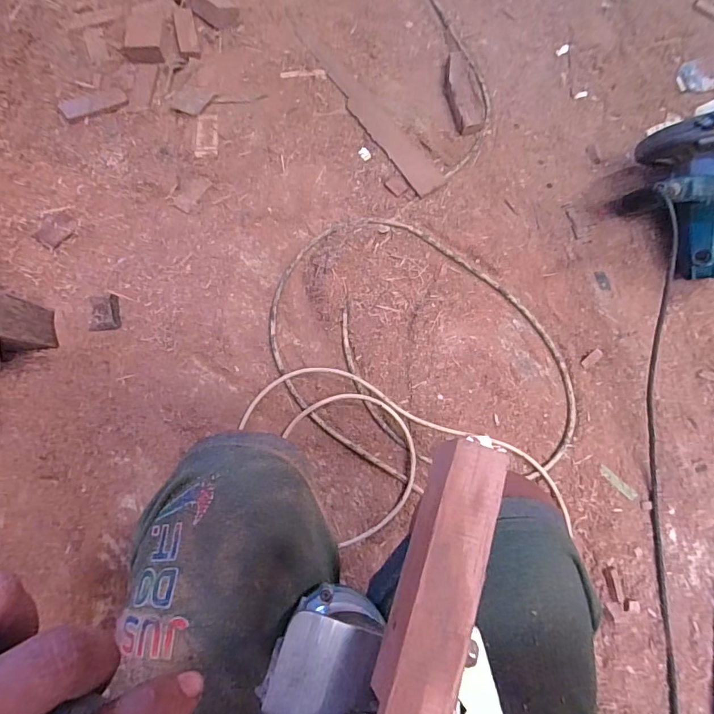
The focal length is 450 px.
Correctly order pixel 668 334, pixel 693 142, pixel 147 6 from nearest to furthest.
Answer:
1. pixel 693 142
2. pixel 668 334
3. pixel 147 6

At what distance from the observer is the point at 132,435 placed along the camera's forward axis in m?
0.671

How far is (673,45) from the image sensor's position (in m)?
0.916

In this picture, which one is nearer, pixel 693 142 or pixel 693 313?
pixel 693 142

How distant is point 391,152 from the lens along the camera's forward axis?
811mm

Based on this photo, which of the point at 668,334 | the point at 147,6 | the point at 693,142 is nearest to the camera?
the point at 693,142

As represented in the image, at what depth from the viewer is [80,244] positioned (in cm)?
73.9

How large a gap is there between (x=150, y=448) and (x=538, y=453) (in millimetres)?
569

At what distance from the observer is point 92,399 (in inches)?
26.63

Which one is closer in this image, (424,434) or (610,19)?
(424,434)

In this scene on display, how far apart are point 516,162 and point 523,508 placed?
0.713 metres

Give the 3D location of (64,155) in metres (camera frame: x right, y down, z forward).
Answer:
(-0.503, -0.347, 0.781)

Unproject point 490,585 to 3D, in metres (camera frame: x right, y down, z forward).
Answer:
(0.079, 0.135, 0.269)

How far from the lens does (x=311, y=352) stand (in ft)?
2.315

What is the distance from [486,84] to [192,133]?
561mm

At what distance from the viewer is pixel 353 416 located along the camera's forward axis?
0.676 meters

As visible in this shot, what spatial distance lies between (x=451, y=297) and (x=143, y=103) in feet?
2.250

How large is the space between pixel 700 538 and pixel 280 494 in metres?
0.639

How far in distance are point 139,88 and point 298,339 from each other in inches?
23.92

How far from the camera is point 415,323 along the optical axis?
28.22 inches

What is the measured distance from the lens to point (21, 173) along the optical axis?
74.1 centimetres

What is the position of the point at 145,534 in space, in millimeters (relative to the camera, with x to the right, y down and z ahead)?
(-163, 136, 349)

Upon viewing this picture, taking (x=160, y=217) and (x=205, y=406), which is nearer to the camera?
(x=205, y=406)
